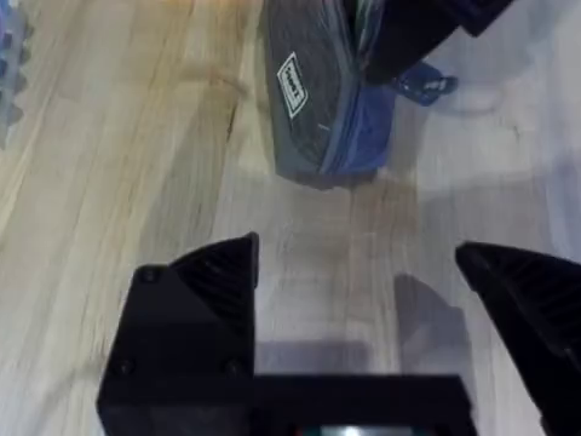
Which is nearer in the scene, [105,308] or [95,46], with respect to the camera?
[105,308]

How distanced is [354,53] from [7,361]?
26.5cm

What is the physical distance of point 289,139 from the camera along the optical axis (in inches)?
11.17

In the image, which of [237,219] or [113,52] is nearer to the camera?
[237,219]

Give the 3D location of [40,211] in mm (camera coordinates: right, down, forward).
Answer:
(-169, -5, 287)

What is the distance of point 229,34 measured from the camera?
1.156ft

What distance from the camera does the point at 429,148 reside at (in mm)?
329

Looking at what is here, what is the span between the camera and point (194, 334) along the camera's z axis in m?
0.097

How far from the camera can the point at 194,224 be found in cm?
29.3

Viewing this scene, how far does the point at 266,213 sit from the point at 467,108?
0.175 meters

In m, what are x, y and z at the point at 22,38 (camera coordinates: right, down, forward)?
(-0.210, -0.141, 0.334)

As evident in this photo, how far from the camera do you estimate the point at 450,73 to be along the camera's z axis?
35.5cm

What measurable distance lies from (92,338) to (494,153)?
303 millimetres

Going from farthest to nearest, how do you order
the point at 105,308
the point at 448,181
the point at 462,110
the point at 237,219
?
the point at 462,110
the point at 448,181
the point at 237,219
the point at 105,308

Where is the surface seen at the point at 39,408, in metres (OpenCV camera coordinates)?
(-0.145, 0.110, 0.245)

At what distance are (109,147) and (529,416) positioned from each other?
1.049ft

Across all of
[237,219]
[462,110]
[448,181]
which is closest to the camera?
[237,219]

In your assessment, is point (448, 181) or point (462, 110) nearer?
point (448, 181)

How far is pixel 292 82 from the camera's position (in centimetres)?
24.7

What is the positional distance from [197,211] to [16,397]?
0.507 ft

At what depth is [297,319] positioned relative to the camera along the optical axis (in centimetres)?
27.6

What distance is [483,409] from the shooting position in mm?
266

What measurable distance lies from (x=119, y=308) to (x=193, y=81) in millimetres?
176
